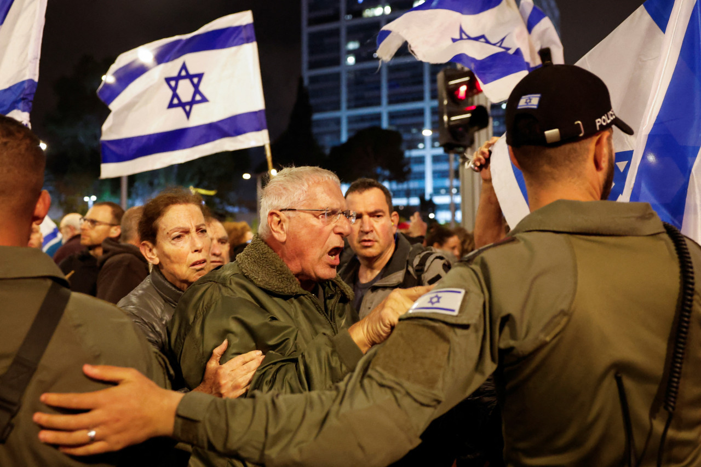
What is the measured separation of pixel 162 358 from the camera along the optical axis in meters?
2.15

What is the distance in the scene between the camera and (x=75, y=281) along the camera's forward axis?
18.6 ft

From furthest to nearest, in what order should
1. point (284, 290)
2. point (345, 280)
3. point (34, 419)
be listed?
point (345, 280)
point (284, 290)
point (34, 419)

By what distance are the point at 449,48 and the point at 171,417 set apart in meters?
4.34

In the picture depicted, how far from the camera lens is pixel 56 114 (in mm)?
34406

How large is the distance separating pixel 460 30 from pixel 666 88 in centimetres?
219

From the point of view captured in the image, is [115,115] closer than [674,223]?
No

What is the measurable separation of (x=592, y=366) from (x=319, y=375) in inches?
40.7

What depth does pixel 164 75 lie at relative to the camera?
21.1 feet

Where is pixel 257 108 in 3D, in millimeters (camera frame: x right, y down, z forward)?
(-1060, -1432, 6047)

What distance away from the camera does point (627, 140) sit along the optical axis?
3.48 meters

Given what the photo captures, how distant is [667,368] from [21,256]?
5.96 feet

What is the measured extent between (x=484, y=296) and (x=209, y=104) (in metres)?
5.34

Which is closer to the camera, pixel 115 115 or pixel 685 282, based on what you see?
pixel 685 282

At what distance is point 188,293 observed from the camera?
8.55ft

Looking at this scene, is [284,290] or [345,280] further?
[345,280]

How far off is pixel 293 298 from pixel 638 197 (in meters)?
2.14

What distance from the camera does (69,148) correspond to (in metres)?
35.4

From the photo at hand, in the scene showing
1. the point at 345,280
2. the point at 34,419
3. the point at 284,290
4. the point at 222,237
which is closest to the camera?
the point at 34,419

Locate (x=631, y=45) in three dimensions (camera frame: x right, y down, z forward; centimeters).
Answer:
(186, -125, 352)

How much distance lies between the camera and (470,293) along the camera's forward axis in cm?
148

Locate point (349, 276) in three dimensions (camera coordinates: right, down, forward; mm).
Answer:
(-12, 389, 4824)

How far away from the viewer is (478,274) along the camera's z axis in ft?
5.04
